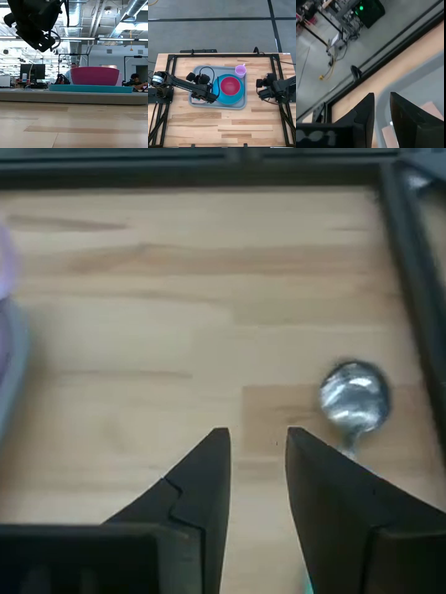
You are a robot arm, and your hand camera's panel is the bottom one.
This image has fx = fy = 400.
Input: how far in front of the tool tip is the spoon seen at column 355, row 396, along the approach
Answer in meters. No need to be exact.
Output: 0.11
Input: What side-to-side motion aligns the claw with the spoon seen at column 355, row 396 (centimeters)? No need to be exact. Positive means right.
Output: +7
